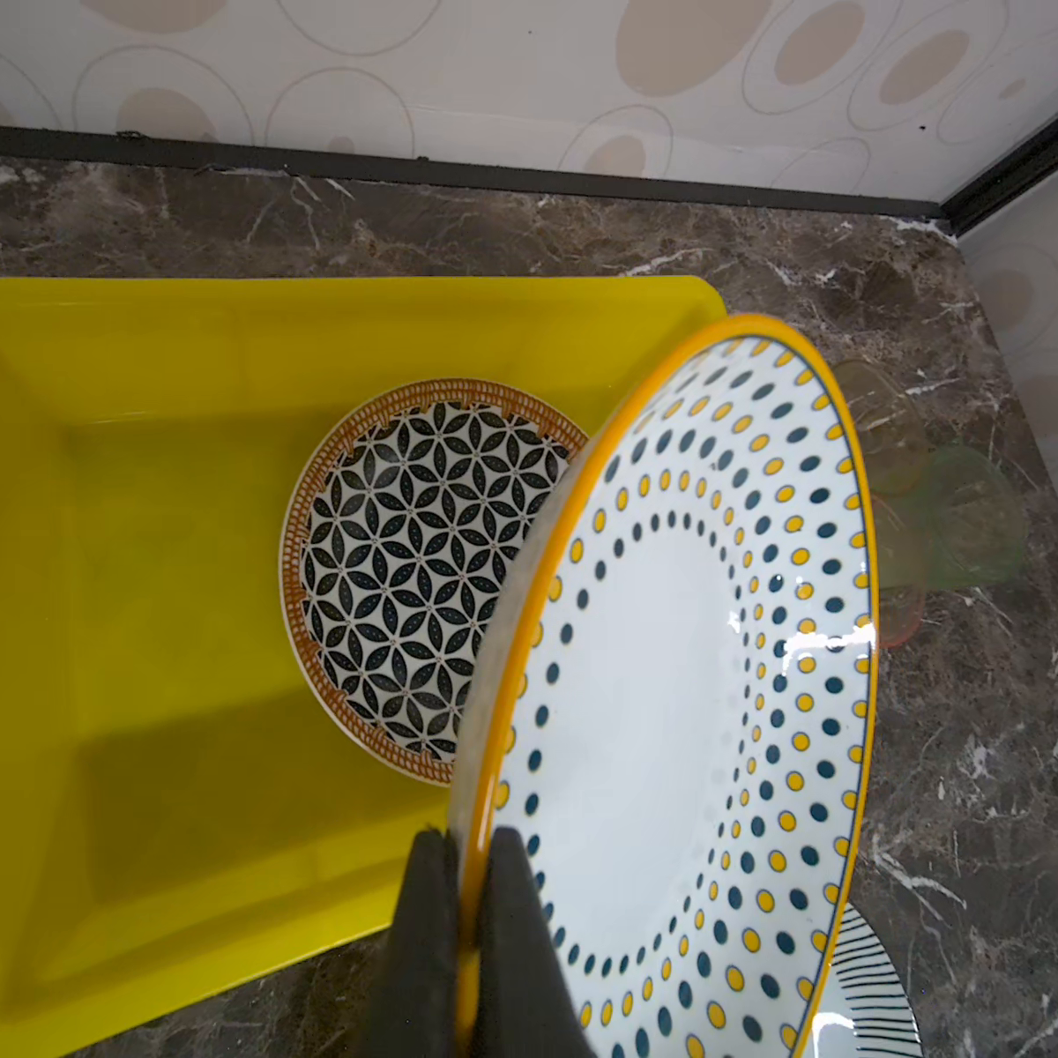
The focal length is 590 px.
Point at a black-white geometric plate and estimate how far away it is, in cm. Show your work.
Pixel: (412, 588)
Opposite edges: (337, 721), (472, 380)
Size in pixels = sqrt((472 - 337)^2 + (721 - 380)^2) = 367 px
Real size: about 18.3 cm
Distance = focal length * real size / size in pixels = 590 * 18.3 / 367 = 29.4 cm
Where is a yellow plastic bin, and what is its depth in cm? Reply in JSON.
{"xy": [174, 641], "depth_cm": 29.2}
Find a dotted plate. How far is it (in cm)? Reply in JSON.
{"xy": [681, 685], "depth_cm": 16.7}
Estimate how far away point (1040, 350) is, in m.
0.60
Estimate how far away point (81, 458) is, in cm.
30.0
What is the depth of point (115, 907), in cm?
25.7
